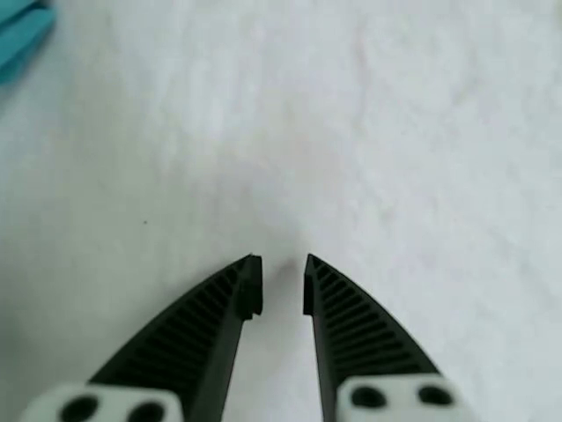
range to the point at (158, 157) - 0.132 metres
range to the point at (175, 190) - 0.133 metres
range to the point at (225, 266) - 0.131 metres
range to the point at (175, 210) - 0.133 metres
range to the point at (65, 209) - 0.136 metres
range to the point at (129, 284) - 0.136 metres
